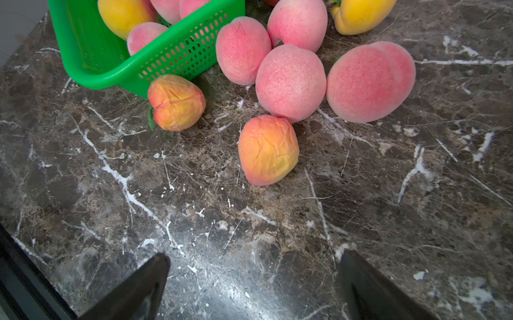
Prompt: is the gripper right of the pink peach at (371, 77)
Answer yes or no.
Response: no

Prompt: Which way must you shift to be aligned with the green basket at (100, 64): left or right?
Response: left

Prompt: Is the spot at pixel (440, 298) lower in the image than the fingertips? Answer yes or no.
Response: yes

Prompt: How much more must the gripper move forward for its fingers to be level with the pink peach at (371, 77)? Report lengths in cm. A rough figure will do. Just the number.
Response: 12

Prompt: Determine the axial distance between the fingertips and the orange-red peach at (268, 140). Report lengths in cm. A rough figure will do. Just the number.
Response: 10

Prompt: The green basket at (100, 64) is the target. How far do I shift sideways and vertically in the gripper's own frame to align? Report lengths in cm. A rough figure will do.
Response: left by 22 and up by 9

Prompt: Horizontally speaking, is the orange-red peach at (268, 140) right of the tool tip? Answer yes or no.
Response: yes

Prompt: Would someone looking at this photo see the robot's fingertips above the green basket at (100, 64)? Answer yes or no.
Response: no

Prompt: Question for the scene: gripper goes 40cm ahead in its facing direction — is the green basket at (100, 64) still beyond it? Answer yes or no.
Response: no

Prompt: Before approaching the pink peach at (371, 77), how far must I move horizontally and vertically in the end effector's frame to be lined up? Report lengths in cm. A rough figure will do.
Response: right by 11 and up by 8

